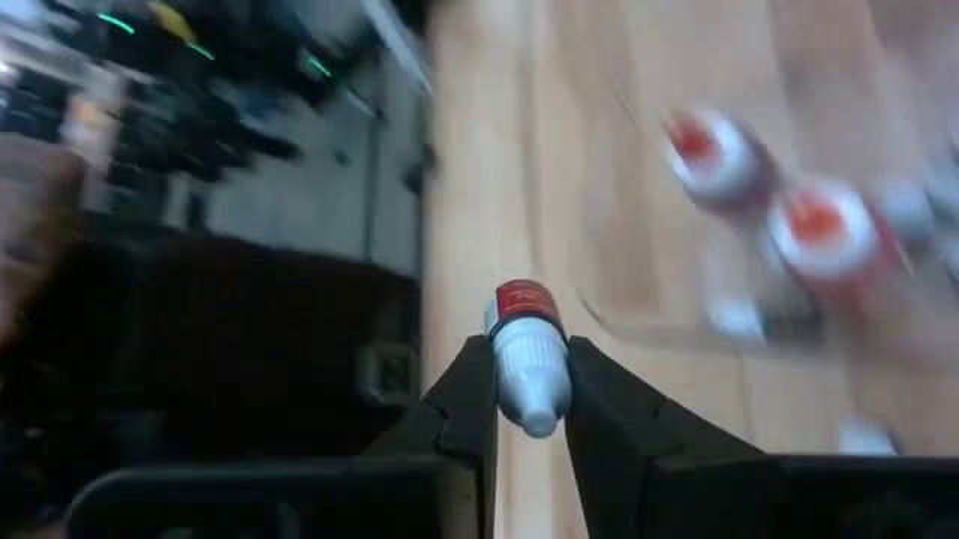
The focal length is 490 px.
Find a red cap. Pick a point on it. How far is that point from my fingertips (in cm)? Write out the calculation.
Where the fingertips would meet: at (527, 354), depth ~ 10.9 cm
Red cap: at (693, 139), depth ~ 18.7 cm
Forward = object depth - fingertip depth = 18.7 - 10.9 = 7.8 cm
Right of the fingertips ~ 7.2 cm
Down from the fingertips ~ -7.0 cm
Straight-line distance = sqrt(forward**2 + right**2 + down**2) = sqrt(7.8**2 + 7.2**2 + (-7.0)**2) = 12.7 cm
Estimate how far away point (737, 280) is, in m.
0.266
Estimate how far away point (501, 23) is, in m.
0.465
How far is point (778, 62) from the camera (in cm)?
27.1
